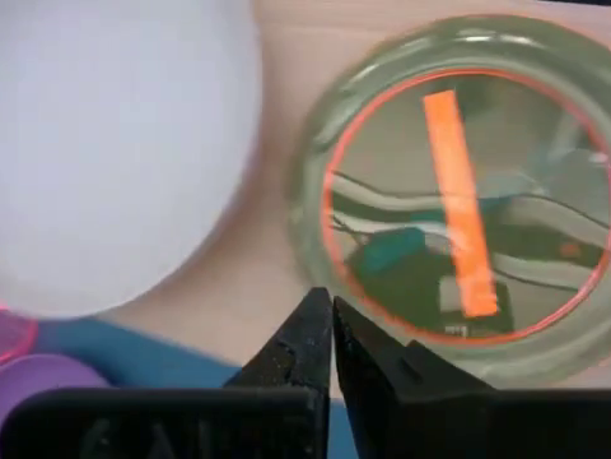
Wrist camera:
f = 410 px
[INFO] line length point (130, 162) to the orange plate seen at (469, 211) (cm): 16
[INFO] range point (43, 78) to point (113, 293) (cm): 13
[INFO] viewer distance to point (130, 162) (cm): 20
